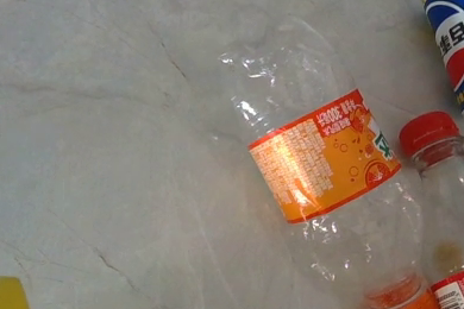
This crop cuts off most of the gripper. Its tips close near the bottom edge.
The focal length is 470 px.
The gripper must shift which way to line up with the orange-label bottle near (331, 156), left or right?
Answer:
right
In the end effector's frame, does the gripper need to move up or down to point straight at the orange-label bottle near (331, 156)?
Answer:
down
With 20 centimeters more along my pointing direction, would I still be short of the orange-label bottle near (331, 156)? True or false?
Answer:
false
